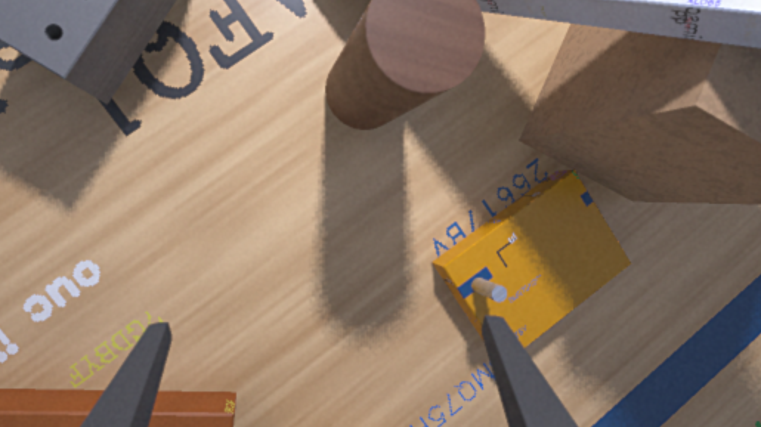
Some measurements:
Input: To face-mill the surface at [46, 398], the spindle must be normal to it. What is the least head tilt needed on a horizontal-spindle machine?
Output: 0°
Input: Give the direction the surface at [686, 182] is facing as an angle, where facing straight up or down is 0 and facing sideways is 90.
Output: 90°
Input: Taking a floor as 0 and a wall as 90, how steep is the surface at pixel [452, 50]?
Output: 0°
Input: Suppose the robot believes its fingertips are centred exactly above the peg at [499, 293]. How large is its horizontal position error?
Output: 0.07 m
